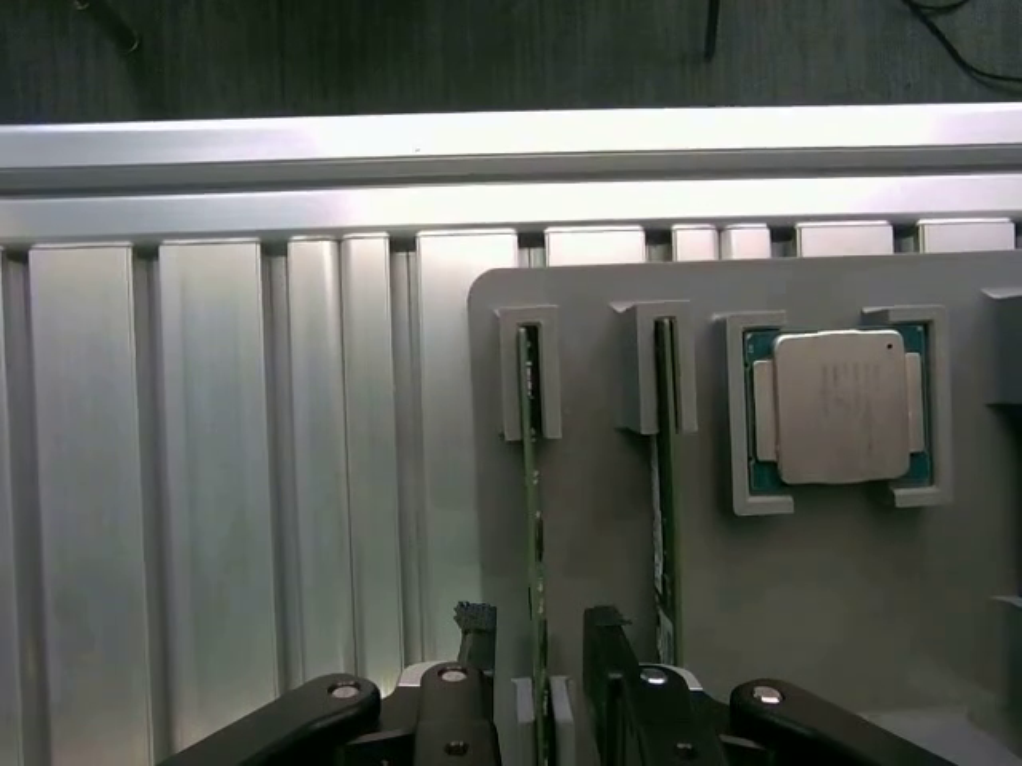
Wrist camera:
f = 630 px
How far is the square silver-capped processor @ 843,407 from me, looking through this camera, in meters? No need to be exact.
From the viewpoint of this photo, the square silver-capped processor @ 843,407 is 0.18 m away.
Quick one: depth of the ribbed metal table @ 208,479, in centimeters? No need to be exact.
Relative to the camera, the ribbed metal table @ 208,479 sits at a depth of 19 cm.
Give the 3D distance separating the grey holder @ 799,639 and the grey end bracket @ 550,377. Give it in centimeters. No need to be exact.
The grey end bracket @ 550,377 lies at a distance from the grey holder @ 799,639 of about 11 cm.
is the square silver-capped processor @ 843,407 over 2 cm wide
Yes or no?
yes
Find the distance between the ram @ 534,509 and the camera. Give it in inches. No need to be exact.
The camera sees the ram @ 534,509 at a depth of 7 in.
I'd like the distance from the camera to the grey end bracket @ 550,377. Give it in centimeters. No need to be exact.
From the viewpoint of this photo, the grey end bracket @ 550,377 is 17 cm away.
